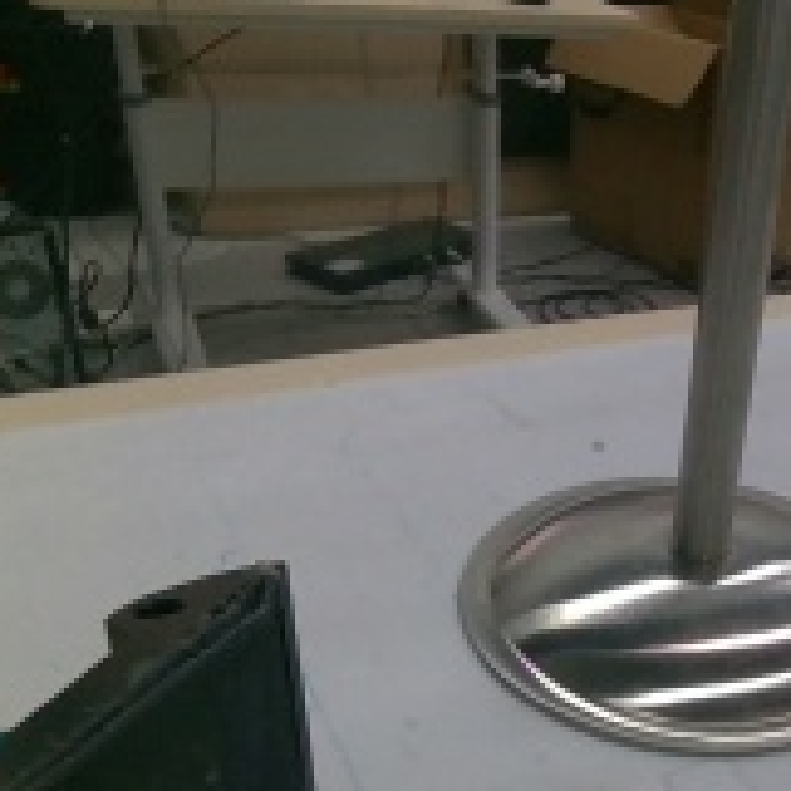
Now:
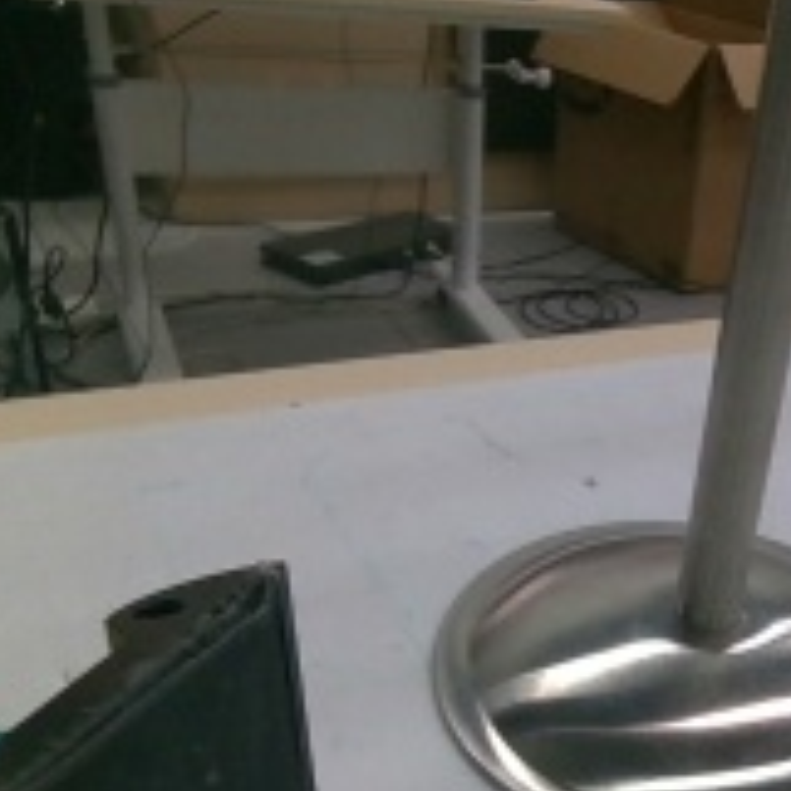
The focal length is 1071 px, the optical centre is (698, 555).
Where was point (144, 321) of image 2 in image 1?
[178, 331]
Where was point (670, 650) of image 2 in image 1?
[670, 586]
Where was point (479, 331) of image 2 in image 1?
[497, 326]
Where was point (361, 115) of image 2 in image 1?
[381, 125]
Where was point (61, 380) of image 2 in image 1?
[105, 379]
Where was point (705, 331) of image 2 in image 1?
[693, 312]
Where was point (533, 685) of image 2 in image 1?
[551, 616]
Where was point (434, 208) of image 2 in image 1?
[453, 215]
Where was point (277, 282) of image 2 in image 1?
[304, 291]
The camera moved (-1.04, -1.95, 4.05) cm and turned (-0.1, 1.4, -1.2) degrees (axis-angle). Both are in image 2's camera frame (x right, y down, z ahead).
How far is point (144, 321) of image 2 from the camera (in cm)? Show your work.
Match in image 1: (178, 331)
Lens distortion: small
Corrected for the turn = (178, 331) rotated by (0.1, -1.4, 1.2) degrees = (150, 315)
Parallax in x = 150 - 144 = 6 px, too small to triangulate
Estimated depth: about 173.6 cm
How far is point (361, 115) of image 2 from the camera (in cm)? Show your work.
Match in image 1: (381, 125)
Lens distortion: small
Corrected for the turn = (381, 125) rotated by (0.1, -1.4, 1.2) degrees = (361, 113)
Parallax in y = 113 - 115 = -2 px, too small to triangulate
Estimated depth: about 187.2 cm
